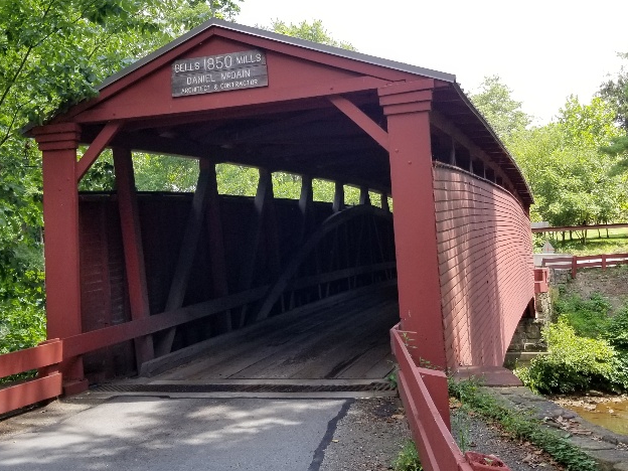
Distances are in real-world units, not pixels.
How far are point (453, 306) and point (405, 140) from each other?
1.88 metres

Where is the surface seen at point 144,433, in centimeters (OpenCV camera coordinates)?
(-132, 154, 566)

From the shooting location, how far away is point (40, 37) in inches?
289

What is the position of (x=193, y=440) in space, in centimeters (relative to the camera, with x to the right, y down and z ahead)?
(-90, 152, 542)

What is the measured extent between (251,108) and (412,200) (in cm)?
187

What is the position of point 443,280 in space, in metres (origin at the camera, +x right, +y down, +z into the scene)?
(1.19, 0.41, 6.75)

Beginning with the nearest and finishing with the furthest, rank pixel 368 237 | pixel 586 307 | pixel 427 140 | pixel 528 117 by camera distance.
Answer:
pixel 427 140, pixel 368 237, pixel 586 307, pixel 528 117

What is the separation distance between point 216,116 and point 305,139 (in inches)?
135

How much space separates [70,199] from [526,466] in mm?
4915

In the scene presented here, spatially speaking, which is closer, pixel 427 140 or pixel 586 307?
pixel 427 140

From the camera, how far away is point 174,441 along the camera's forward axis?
5.39 metres

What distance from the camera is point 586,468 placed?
4945 millimetres

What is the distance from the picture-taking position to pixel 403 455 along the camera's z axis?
445 cm

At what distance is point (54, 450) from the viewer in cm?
524

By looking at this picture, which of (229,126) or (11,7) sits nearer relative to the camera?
(11,7)

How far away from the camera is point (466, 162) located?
39.9 feet

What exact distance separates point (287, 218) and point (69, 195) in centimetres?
622

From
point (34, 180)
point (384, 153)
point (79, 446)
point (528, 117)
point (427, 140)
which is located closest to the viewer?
point (79, 446)

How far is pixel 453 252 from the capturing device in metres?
7.57

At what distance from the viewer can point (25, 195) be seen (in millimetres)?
7891

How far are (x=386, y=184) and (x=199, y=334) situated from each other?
10.2 m

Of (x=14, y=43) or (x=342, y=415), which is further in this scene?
(x=14, y=43)

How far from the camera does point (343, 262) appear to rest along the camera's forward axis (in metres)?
17.5
